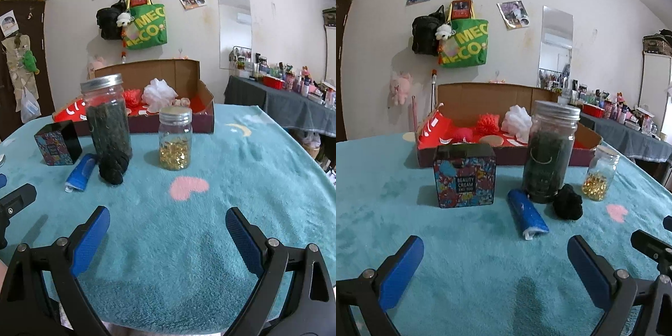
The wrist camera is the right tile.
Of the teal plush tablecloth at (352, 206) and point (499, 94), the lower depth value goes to the teal plush tablecloth at (352, 206).
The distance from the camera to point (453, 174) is 7.1 inches.
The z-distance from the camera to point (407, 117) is 48.7 inches.
